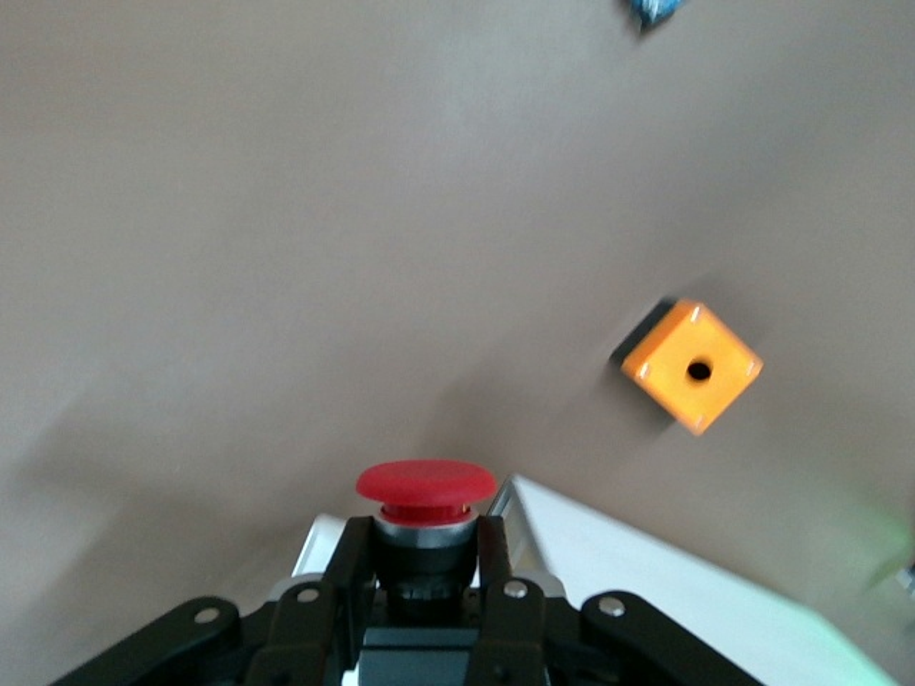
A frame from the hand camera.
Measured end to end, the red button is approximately 3.6 centimeters.
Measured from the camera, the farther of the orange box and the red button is the orange box.
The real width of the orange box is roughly 9.9 centimeters.
